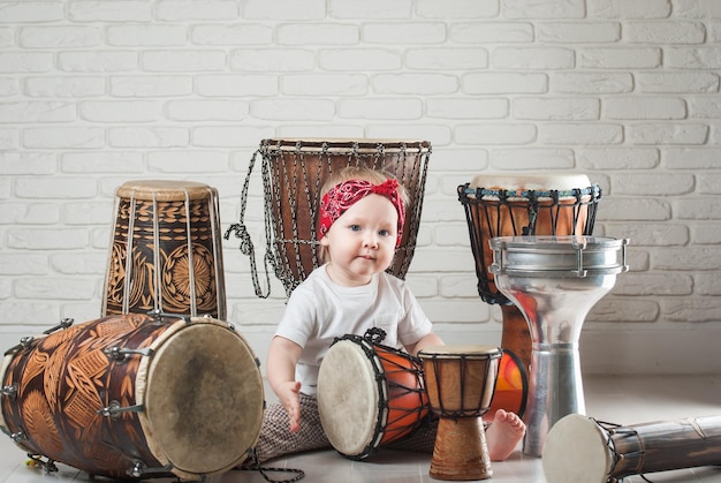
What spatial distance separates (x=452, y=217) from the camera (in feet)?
12.6

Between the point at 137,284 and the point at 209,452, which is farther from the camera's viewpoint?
the point at 137,284

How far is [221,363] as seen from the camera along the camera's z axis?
2.43 metres

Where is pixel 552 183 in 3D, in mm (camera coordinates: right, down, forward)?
(543, -163, 3156)

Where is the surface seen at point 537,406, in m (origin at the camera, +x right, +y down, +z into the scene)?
(0.45, 0.42, 2.87)

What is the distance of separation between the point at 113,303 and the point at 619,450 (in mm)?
1472

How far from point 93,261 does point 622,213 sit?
1.84 meters

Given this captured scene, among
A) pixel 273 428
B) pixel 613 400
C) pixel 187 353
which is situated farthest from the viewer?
pixel 613 400

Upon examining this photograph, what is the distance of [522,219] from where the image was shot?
3.18 meters

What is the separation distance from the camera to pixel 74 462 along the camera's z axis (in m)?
2.51

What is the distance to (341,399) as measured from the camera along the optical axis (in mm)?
2686

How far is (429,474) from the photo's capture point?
2664mm

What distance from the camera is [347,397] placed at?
2.67 metres

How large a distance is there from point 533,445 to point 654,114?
1498 millimetres

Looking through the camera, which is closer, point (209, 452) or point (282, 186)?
point (209, 452)

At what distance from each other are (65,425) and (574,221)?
1546 millimetres

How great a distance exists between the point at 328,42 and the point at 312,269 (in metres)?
0.89

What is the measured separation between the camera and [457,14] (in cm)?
380

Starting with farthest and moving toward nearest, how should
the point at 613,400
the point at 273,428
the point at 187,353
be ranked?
the point at 613,400
the point at 273,428
the point at 187,353

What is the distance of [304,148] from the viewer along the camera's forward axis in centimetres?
323

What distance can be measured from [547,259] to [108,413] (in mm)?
1135

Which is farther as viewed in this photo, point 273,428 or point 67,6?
point 67,6

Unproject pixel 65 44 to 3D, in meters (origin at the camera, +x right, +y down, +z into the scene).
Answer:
(-1.01, -0.67, 3.82)
